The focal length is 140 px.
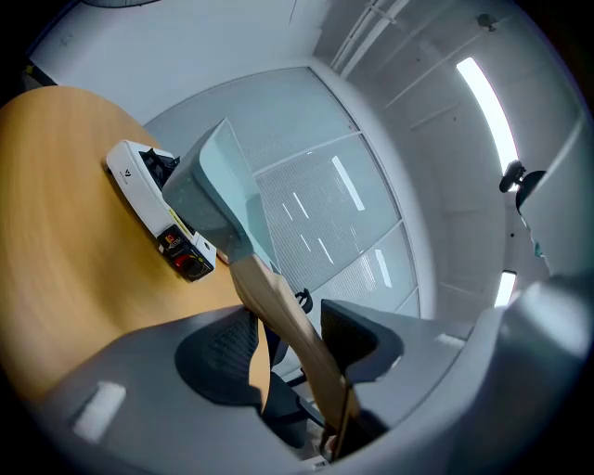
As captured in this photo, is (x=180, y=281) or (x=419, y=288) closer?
(x=180, y=281)

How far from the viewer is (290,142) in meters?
1.088

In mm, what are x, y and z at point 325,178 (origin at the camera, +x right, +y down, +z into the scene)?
(266, -518, 1179)

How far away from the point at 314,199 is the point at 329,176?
0.271 meters

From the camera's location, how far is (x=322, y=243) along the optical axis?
119.6 centimetres

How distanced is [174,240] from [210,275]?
0.715 ft

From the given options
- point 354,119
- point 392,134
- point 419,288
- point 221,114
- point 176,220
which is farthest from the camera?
point 419,288

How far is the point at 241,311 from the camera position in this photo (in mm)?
77

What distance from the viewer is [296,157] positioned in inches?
43.64

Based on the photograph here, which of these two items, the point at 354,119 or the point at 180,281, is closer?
the point at 180,281

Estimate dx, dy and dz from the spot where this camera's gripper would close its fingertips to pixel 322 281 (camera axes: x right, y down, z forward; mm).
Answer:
(235, 351, 1103)

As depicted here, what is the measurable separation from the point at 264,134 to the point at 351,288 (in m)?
1.645

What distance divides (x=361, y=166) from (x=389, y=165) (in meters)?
0.477

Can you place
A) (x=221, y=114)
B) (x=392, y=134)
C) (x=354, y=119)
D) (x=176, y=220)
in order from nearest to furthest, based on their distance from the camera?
(x=176, y=220) → (x=221, y=114) → (x=354, y=119) → (x=392, y=134)

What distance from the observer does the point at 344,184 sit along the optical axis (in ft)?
4.041

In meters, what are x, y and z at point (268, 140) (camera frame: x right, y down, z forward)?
(-0.227, -0.818, 1.043)

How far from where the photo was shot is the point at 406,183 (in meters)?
1.475

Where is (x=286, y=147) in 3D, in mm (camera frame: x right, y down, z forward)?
(-78, -772, 1083)

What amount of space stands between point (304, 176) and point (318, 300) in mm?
1105

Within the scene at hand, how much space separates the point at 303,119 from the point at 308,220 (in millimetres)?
993

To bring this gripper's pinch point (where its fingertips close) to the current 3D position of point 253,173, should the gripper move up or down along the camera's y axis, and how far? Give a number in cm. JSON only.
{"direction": "up", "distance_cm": 55.8}

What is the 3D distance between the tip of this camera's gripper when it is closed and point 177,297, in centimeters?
28.8

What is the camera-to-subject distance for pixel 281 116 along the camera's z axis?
41.69 inches

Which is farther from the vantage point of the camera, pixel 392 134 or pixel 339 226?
pixel 392 134

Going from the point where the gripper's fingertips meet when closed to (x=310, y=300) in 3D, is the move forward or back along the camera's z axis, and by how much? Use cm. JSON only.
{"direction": "forward", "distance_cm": 84.4}

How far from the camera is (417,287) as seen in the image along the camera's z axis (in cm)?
162.7

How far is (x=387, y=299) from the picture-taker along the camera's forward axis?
1.463 meters
